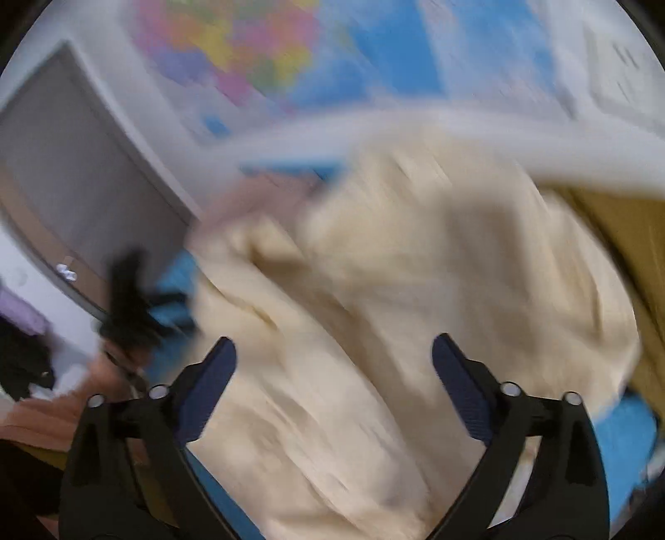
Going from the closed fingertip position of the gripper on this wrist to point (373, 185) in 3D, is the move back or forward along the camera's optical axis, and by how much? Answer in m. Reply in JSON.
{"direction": "forward", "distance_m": 0.166}

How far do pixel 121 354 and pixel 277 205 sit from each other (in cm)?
35.0

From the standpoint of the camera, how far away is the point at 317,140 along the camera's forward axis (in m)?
0.343

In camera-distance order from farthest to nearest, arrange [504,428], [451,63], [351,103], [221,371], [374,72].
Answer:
[351,103], [374,72], [451,63], [221,371], [504,428]

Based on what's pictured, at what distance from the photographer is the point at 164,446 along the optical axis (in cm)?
4.2

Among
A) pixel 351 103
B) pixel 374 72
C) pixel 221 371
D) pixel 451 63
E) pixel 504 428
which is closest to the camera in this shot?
pixel 504 428

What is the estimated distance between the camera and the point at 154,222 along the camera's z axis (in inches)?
45.27

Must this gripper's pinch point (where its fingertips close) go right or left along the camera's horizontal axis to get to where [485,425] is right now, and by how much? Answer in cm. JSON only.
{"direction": "right", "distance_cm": 4.3}

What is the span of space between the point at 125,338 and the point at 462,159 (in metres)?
0.425

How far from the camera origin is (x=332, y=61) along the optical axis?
0.686 ft

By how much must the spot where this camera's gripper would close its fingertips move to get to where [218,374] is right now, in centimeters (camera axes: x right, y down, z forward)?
(-4.5, 0.5, -4.4)

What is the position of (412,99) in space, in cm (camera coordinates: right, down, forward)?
(7.8, -16.7, 20.8)

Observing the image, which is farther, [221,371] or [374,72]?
[374,72]

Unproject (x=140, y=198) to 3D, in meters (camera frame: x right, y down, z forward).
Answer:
(-1.032, -0.367, 1.049)

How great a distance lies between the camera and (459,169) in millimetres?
232

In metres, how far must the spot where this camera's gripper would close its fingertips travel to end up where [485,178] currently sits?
0.208

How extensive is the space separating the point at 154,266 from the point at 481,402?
1.551 m

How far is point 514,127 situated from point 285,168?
386mm

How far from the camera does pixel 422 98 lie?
200 millimetres

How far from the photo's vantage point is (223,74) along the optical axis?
0.944 ft

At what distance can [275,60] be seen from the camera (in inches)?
9.26

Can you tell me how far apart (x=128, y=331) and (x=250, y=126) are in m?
0.369

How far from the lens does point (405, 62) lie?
0.172m

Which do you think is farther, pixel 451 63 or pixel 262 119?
pixel 262 119

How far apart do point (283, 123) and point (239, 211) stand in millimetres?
200

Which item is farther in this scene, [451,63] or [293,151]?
[293,151]

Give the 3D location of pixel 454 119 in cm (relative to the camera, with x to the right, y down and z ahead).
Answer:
(11.7, -14.4, 19.8)
